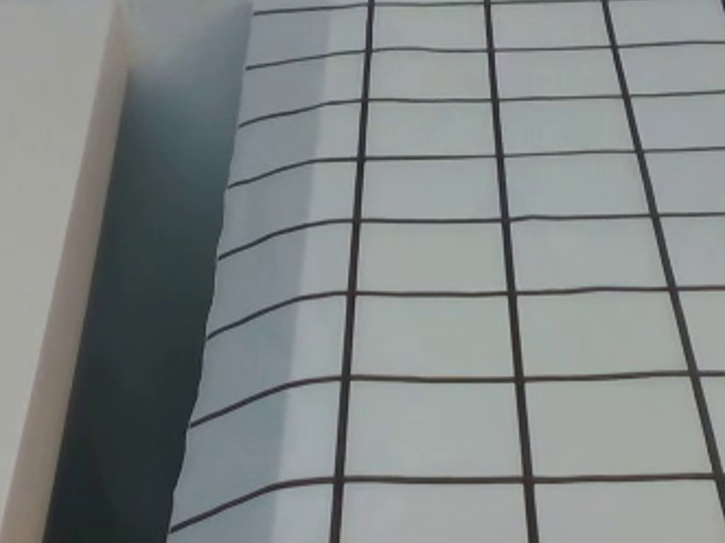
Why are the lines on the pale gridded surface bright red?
They aren't red; they're dark.
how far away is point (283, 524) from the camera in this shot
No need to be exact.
It's about 347 millimeters away.
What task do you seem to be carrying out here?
No particular task is evident, as nothing is being held or handled in view.
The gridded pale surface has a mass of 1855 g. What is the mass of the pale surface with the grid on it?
Its mass is 1855 g.
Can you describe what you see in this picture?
A pale grey surface with a grid of dark lines curves down at its left edge, with a dark gap separating it from a plain off-white surface on the left.
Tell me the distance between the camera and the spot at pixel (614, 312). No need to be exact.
The camera is 411 millimeters from the spot at pixel (614, 312).
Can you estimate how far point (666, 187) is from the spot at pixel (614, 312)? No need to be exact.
Roughly 75 millimeters.
